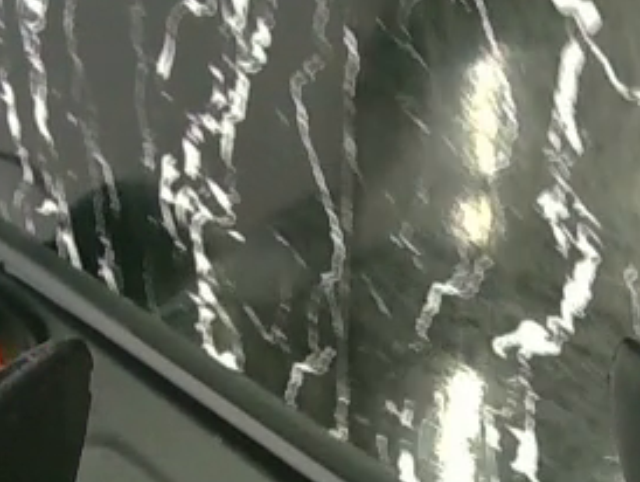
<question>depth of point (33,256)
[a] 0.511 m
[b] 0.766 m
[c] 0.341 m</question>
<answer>a</answer>
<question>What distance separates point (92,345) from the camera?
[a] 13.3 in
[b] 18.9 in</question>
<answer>b</answer>
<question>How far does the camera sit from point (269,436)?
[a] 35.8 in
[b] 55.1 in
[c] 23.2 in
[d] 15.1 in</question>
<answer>d</answer>
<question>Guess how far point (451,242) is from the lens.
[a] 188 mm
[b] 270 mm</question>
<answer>b</answer>
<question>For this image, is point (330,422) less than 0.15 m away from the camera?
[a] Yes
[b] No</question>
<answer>b</answer>
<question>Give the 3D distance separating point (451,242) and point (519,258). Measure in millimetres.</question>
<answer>24 mm.</answer>
